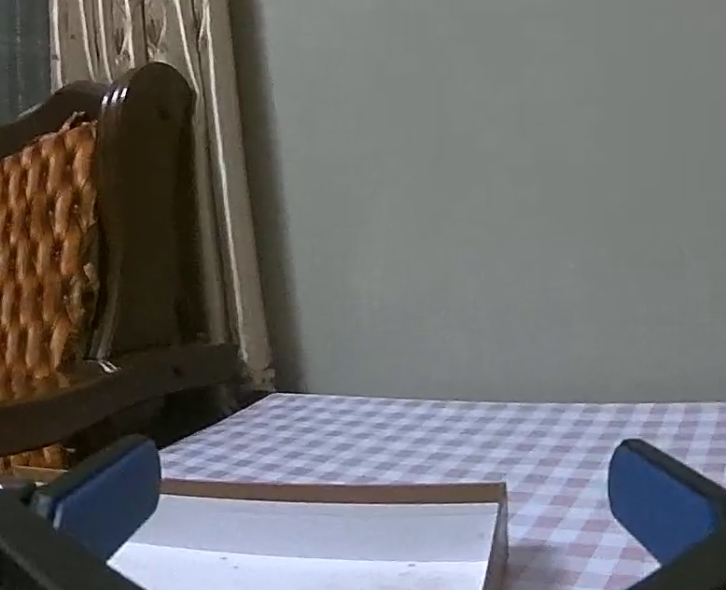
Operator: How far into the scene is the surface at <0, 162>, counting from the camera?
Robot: The picture puts the surface at <0, 162> at a depth of 85.4 centimeters.
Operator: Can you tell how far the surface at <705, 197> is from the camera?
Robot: The camera's distance to the surface at <705, 197> comes out to 53.3 centimeters.
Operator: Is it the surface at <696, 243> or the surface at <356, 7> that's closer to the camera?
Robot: From the camera's viewpoint, the closer of the surface at <696, 243> and the surface at <356, 7> is the surface at <696, 243>.
